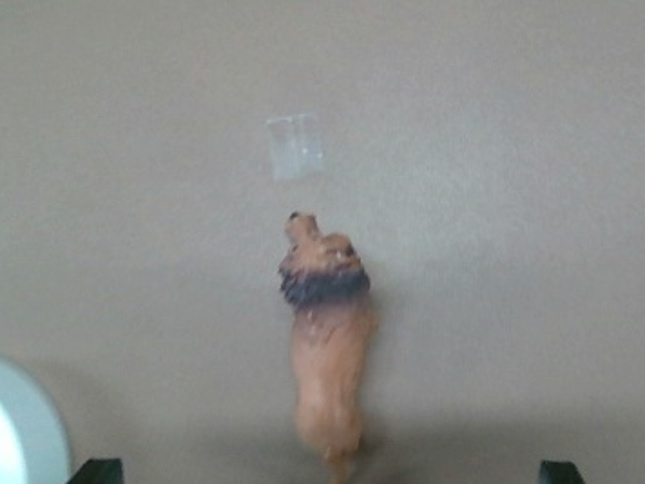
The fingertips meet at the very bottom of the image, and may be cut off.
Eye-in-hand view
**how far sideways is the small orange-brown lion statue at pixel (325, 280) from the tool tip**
left 0.011m

